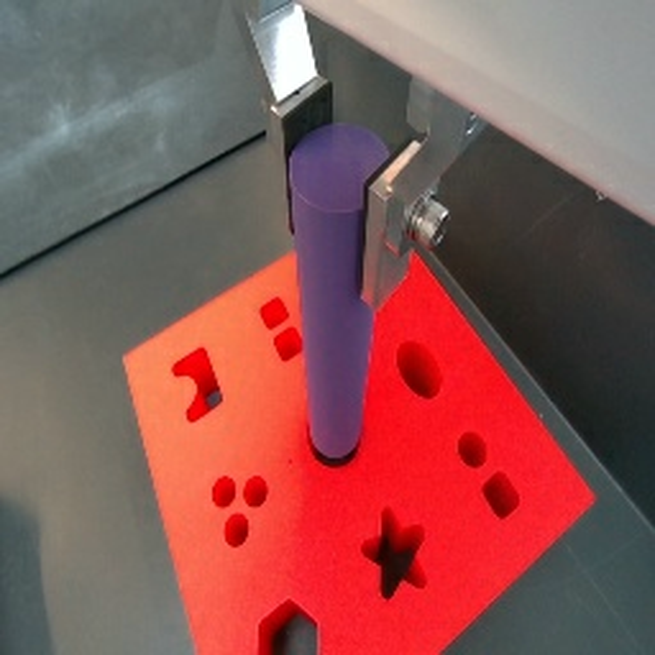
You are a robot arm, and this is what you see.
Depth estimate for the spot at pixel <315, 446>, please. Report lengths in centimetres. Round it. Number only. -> 24
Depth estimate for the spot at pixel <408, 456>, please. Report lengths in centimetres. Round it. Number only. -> 25
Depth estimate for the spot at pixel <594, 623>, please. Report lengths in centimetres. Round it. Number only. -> 25
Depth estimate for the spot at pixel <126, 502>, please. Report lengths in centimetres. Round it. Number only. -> 30
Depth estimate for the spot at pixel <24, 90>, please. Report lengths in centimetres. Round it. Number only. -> 40
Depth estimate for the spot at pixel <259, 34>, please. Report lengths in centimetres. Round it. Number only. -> 12
